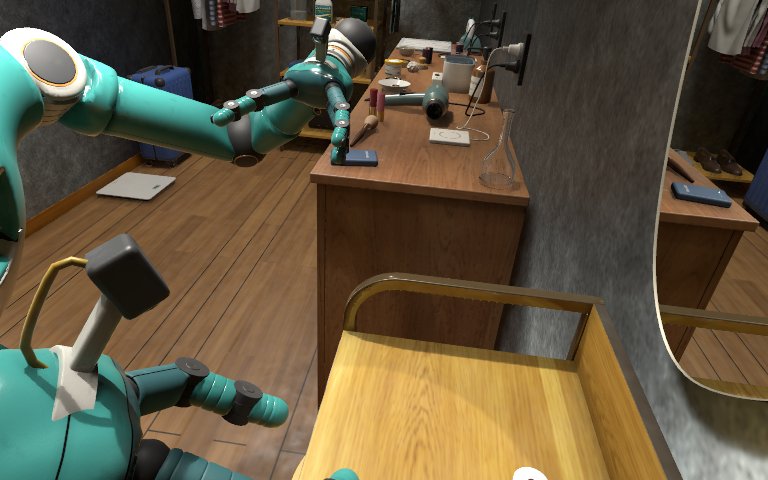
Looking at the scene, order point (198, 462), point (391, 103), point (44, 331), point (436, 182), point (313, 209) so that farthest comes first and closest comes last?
point (313, 209) → point (44, 331) → point (391, 103) → point (436, 182) → point (198, 462)

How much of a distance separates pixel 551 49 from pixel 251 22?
2.977 m

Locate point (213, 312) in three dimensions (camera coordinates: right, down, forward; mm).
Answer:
(-636, 271, 1815)

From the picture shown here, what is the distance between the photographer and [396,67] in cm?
182.1

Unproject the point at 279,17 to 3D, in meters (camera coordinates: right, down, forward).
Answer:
(-0.723, -1.540, 3.366)

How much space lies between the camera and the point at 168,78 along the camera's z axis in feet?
9.012

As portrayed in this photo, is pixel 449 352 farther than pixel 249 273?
No

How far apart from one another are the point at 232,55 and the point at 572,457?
12.067 ft

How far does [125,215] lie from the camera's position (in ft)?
7.901

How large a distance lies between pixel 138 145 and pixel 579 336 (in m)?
3.010

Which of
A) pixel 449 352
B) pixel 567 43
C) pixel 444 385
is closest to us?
pixel 444 385

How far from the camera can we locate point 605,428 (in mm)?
448

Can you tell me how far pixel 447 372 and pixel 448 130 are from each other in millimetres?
848

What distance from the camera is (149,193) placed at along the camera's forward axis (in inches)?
101.65

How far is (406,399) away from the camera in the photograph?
0.490 m

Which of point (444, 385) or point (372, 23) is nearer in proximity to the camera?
point (444, 385)

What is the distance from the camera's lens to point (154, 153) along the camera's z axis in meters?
2.886

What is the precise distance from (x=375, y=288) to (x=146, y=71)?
111.60 inches

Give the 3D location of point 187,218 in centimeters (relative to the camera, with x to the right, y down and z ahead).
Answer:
(-97.9, -10.7, 242.3)

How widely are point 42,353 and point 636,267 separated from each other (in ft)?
1.569

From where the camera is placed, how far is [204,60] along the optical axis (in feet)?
11.730

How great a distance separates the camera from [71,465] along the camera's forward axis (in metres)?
0.155

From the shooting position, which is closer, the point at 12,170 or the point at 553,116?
the point at 12,170
